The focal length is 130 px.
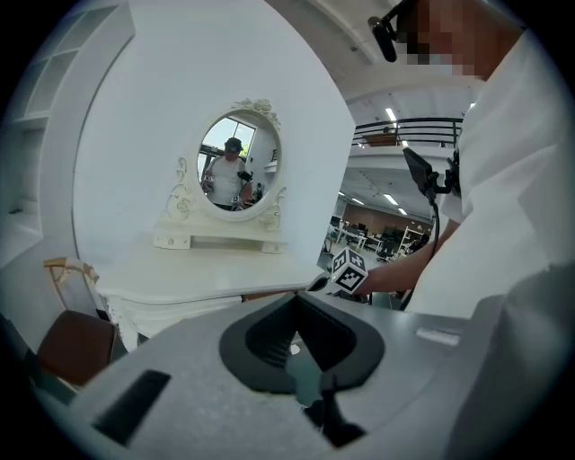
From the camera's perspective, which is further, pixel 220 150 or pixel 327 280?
pixel 220 150

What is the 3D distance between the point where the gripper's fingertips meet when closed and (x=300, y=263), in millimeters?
786

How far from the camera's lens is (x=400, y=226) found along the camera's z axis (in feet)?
18.006

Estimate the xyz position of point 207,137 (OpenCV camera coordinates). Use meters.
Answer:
(-0.476, -0.513, 0.605)

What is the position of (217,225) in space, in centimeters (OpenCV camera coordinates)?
(-44.0, -2.3, 74.9)

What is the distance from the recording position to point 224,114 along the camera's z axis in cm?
58.7

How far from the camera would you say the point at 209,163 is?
2.194 feet

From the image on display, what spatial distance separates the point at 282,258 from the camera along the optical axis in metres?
0.872

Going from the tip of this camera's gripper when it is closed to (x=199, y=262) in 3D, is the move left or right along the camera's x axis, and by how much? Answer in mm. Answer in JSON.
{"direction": "left", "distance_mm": 415}

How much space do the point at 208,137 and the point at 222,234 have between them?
56.5 cm

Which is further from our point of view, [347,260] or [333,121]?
[333,121]

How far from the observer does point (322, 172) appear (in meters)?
1.144

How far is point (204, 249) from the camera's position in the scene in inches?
25.39

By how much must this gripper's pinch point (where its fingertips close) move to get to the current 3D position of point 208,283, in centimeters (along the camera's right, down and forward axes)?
(-31.4, 14.8, 32.6)

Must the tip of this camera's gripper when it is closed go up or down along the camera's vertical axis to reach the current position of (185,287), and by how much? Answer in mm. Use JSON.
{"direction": "down", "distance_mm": 146}

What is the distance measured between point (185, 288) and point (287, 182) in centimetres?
85.2

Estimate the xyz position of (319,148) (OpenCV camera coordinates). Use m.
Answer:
(0.234, -0.683, 1.041)

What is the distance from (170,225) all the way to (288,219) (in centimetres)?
77.1

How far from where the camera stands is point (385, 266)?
0.303 metres

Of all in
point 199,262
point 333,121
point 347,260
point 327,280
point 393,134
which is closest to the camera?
point 347,260

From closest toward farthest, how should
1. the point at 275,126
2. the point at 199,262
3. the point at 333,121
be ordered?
the point at 199,262 → the point at 275,126 → the point at 333,121

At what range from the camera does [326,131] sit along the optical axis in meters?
1.039

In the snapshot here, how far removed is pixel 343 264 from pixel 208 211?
735mm

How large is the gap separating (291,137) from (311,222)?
0.715 meters

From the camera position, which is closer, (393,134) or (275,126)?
(275,126)

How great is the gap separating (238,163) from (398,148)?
354.9cm

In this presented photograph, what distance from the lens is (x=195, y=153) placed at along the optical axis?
0.570 metres
